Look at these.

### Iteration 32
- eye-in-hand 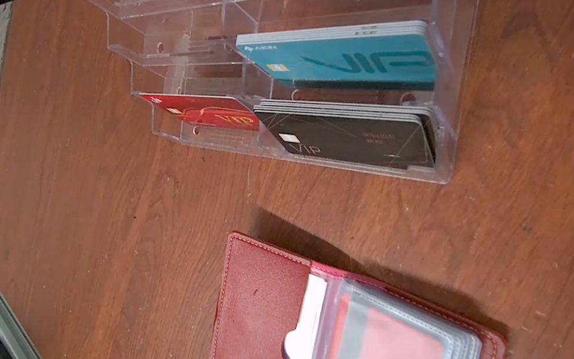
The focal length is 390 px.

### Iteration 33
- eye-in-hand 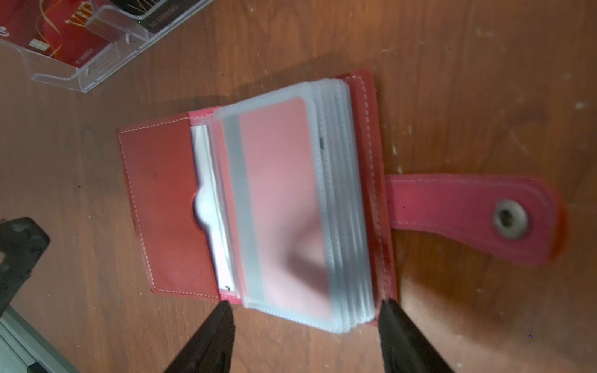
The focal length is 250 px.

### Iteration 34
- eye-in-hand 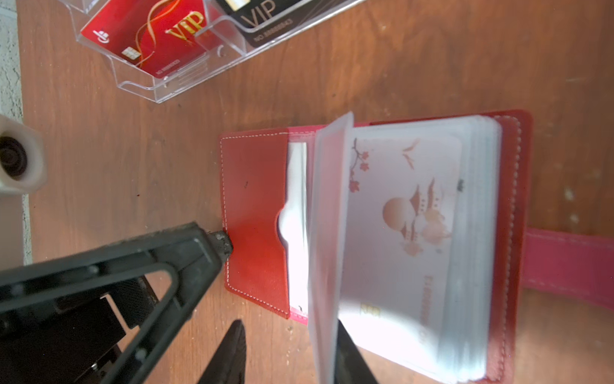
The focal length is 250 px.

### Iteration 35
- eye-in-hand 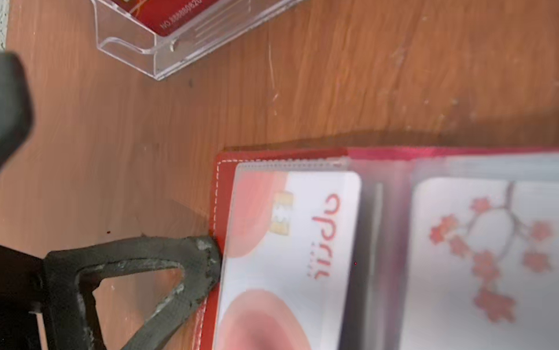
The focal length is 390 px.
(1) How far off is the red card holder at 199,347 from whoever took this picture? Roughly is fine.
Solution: 15 cm
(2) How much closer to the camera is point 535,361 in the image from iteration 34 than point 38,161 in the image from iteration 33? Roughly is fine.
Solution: 18 cm
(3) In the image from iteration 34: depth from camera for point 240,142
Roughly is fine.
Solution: 16 cm
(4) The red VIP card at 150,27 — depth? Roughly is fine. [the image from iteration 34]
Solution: 15 cm
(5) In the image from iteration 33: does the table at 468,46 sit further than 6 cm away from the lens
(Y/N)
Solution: Y
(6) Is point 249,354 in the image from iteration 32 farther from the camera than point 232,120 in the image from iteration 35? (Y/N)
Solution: Y
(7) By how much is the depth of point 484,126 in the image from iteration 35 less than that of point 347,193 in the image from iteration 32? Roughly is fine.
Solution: 15 cm
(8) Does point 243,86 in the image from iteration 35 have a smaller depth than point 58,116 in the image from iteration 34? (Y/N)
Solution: Y
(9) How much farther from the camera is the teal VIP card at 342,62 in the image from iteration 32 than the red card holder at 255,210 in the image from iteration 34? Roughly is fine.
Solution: 3 cm
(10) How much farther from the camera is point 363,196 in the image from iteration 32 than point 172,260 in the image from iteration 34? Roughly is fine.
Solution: 16 cm
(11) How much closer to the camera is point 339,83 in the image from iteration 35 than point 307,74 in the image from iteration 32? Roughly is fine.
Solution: 9 cm
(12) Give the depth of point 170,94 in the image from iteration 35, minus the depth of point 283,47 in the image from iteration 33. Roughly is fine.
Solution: 6 cm
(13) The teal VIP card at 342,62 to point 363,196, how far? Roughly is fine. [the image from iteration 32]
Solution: 8 cm
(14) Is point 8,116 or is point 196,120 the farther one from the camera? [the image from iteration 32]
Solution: point 8,116
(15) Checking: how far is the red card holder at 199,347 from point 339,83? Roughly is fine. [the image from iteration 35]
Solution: 10 cm
